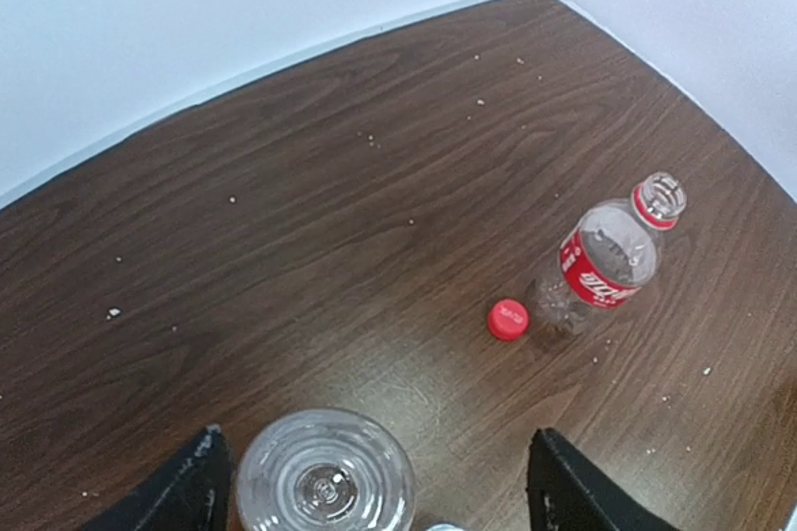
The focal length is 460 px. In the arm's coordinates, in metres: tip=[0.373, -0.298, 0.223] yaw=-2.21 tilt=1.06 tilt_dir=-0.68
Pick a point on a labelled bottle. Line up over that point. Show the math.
Labelled bottle: pixel (608, 258)
Going straight down, the gripper lands at: (365, 474)
Offset right in the image: about 0.147 m
Offset up in the image: about 0.118 m
Image right, in the arm's axes = (cos(yaw), sin(yaw)) = (cos(-2.21), sin(-2.21)) = (-0.597, -0.803)
Image up, in the arm's axes = (-sin(yaw), cos(yaw)) = (0.803, -0.597)
Move = offset right * image right + offset up * image up = 0.147 * (-0.597, -0.803) + 0.118 * (0.803, -0.597) = (0.007, -0.188) m
Goal = tip + move = (0.373, -0.298) + (0.007, -0.188) = (0.380, -0.486) m
Length of the move = sqrt(0.007^2 + (-0.188)^2) = 0.188 m
Lined up already (within 0.02 m)? 0.188 >= 0.02, so no
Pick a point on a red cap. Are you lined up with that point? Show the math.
Red cap: pixel (508, 317)
Going straight down, the gripper lands at: (365, 474)
Offset right in the image: about 0.112 m
Offset up in the image: about 0.122 m
Image right, in the arm's axes = (cos(yaw), sin(yaw)) = (cos(-2.21), sin(-2.21)) = (-0.597, -0.803)
Image up, in the arm's axes = (-sin(yaw), cos(yaw)) = (0.803, -0.597)
Move = offset right * image right + offset up * image up = 0.112 * (-0.597, -0.803) + 0.122 * (0.803, -0.597) = (0.031, -0.163) m
Goal = tip + move = (0.373, -0.298) + (0.031, -0.163) = (0.404, -0.461) m
Length of the move = sqrt(0.031^2 + (-0.163)^2) = 0.166 m
Lined up (within 0.02 m)? 0.166 >= 0.02, so no
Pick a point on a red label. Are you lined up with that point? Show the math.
Red label: pixel (589, 285)
Going straight down, the gripper lands at: (365, 474)
Offset right in the image: about 0.144 m
Offset up in the image: about 0.112 m
Image right, in the arm's axes = (cos(yaw), sin(yaw)) = (cos(-2.21), sin(-2.21)) = (-0.597, -0.803)
Image up, in the arm's axes = (-sin(yaw), cos(yaw)) = (0.803, -0.597)
Move = offset right * image right + offset up * image up = 0.144 * (-0.597, -0.803) + 0.112 * (0.803, -0.597) = (0.004, -0.182) m
Goal = tip + move = (0.373, -0.298) + (0.004, -0.182) = (0.377, -0.480) m
Length of the move = sqrt(0.004^2 + (-0.182)^2) = 0.182 m
Lined up (within 0.02 m)? 0.182 >= 0.02, so no
